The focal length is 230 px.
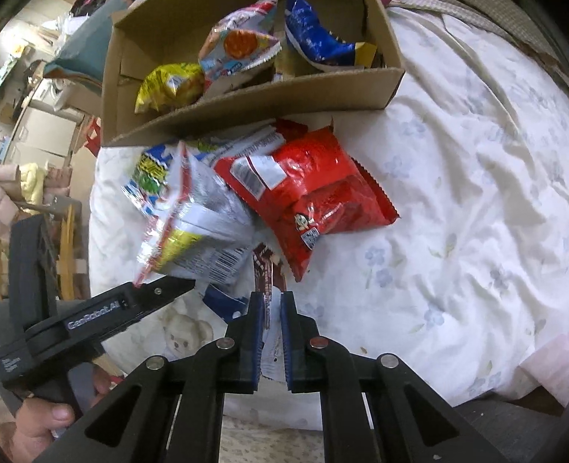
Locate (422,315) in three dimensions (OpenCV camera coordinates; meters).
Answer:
(0.106, 0.062, 0.142)

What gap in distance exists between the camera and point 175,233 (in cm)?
12.3

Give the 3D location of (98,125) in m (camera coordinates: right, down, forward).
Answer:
(-0.822, -0.491, 0.691)

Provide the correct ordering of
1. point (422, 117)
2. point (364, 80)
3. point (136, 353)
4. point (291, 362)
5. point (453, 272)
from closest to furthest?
1. point (291, 362)
2. point (364, 80)
3. point (453, 272)
4. point (422, 117)
5. point (136, 353)

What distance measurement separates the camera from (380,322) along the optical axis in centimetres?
15.2

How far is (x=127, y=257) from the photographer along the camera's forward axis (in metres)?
0.253

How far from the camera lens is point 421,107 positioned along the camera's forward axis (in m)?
0.164

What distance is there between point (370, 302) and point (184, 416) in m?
0.149

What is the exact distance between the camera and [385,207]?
0.518 ft

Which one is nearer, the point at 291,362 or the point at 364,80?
the point at 291,362

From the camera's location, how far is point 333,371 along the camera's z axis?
0.201 ft

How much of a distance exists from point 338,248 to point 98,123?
115.1 centimetres

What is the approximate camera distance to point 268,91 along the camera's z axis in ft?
0.434

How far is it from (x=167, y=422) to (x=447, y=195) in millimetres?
216

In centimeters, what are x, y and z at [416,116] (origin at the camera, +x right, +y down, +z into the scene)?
(12.3, -10.6, 16.7)

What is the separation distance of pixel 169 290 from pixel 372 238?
159 mm

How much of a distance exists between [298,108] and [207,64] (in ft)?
0.329

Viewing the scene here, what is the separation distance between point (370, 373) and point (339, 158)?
0.131 m

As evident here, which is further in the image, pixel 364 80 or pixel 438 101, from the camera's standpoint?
pixel 438 101

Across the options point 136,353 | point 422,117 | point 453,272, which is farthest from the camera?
point 136,353

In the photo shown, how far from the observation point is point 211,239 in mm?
138

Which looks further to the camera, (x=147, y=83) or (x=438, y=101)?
(x=147, y=83)

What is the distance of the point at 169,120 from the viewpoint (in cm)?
15.6
